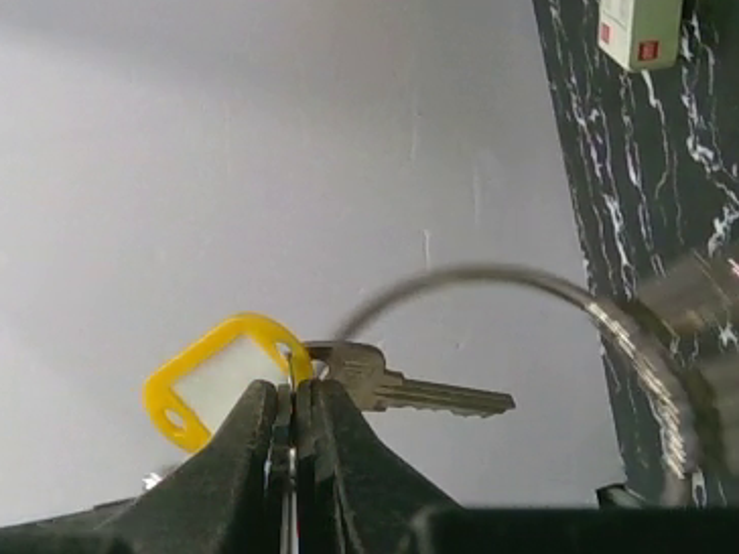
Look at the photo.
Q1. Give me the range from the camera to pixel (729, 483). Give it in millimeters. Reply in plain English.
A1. Pixel (729, 483) sits 564 millimeters from the camera.

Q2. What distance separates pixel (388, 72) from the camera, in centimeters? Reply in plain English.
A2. In camera coordinates, pixel (388, 72) has a depth of 80.8 centimeters.

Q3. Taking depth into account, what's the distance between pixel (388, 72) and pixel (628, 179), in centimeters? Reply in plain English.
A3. Taking depth into account, pixel (388, 72) and pixel (628, 179) are 28.0 centimeters apart.

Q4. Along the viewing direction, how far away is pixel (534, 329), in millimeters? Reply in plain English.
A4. Pixel (534, 329) is at a depth of 818 millimeters.

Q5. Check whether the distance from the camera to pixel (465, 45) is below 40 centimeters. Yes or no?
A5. No.

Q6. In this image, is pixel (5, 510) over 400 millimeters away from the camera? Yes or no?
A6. Yes.

